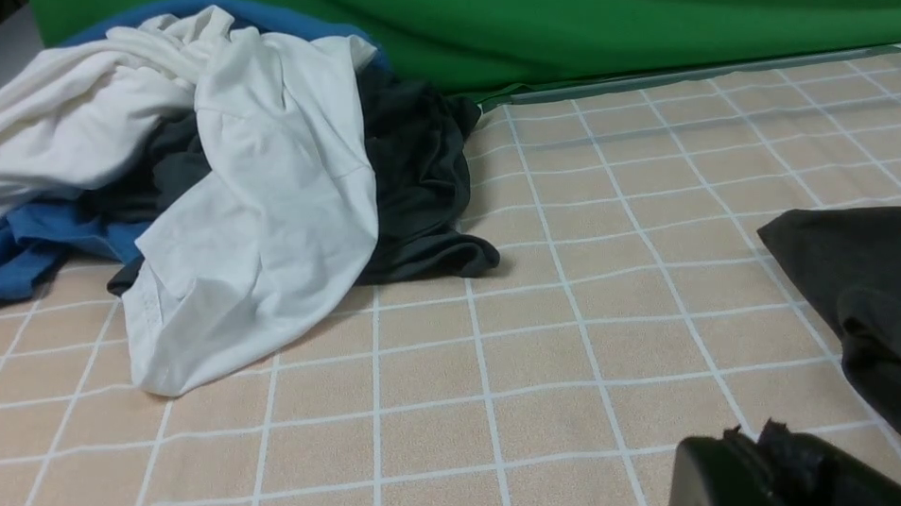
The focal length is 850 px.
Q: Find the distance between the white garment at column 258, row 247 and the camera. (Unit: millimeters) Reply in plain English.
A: Roughly 424 mm from the viewpoint.
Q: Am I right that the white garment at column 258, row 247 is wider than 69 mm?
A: Yes
